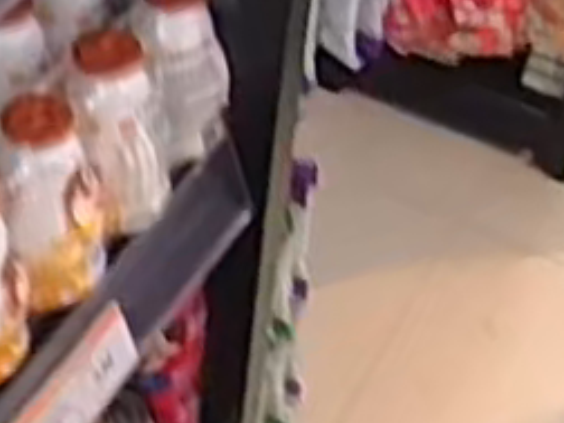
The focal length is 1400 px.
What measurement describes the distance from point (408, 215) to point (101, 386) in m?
1.534

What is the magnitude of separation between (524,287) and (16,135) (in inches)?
64.82

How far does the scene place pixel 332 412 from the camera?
2.272m

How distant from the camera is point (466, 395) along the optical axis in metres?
2.259

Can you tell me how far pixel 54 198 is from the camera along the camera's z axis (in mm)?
627

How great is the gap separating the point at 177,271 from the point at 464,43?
50.35 inches

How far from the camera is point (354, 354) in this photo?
2259 mm

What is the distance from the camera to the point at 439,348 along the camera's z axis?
224.6 centimetres

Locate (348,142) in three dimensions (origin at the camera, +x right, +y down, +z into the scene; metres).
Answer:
(0.102, -0.107, 2.157)

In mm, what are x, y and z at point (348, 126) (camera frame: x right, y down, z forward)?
(101, -130, 2154)

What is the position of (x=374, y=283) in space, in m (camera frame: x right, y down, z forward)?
(0.148, 0.114, 2.222)

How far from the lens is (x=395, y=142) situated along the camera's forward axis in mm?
2161

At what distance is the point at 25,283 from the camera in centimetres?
62.0

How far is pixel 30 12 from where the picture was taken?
2.238 feet

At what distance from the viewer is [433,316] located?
222.6 centimetres

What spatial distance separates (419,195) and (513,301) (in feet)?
0.740

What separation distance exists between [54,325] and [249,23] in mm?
182
